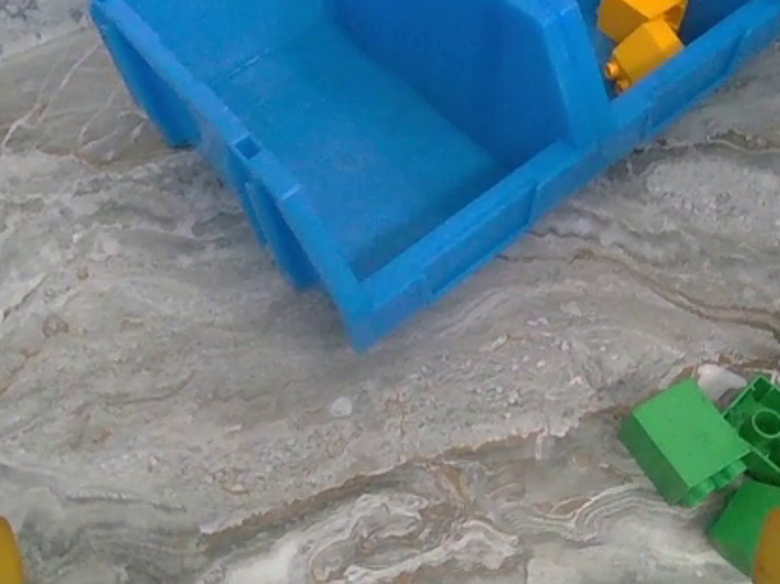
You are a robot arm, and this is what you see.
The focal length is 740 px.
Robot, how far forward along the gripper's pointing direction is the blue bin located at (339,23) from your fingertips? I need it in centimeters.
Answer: 43.7 centimeters.
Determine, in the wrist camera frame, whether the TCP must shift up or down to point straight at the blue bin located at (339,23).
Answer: Up.
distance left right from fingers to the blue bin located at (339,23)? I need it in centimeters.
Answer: Left by 2.8 centimeters.
